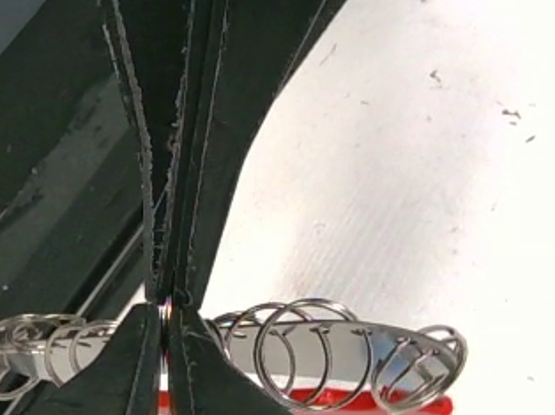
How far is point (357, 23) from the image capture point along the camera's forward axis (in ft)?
1.306

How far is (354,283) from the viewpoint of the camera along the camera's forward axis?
1.104 ft

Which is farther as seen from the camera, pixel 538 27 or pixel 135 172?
pixel 538 27

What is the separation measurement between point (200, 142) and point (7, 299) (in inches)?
9.90

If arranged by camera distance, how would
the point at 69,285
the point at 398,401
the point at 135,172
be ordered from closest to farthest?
the point at 398,401 → the point at 69,285 → the point at 135,172

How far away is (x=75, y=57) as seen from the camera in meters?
0.396

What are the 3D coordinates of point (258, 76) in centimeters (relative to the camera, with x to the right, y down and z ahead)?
(-0.3, -2.2, 12.0)

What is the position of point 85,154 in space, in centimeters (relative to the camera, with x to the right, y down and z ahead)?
(-10.4, -2.9, 37.0)

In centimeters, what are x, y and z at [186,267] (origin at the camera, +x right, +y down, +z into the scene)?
(-1.9, 1.2, 14.1)

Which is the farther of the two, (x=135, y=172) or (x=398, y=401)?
(x=135, y=172)

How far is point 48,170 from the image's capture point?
367 mm

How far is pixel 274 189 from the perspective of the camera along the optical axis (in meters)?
0.359

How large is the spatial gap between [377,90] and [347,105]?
1.8 centimetres

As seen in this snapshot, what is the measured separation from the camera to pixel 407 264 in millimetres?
340

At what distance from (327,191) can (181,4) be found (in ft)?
0.817

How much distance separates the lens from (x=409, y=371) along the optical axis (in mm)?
147

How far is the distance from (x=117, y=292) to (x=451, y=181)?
0.173 m

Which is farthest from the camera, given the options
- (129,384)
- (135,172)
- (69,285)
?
(135,172)

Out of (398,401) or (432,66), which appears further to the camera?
(432,66)

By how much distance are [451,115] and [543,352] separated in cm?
12.4

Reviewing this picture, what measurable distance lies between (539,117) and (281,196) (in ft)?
0.438

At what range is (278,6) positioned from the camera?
4.48 inches

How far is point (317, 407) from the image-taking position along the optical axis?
0.152 meters
